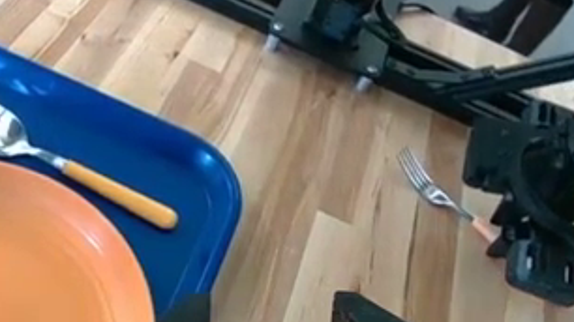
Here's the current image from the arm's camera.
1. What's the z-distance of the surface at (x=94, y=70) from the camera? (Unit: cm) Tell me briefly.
Estimated at 55.6 centimeters.
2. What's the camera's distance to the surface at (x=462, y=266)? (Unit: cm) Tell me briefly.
Looks like 55.7 centimeters.
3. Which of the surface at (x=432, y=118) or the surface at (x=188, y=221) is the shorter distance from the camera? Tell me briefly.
Closer: the surface at (x=188, y=221)
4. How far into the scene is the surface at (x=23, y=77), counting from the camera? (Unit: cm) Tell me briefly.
About 50.3 centimeters from the camera.
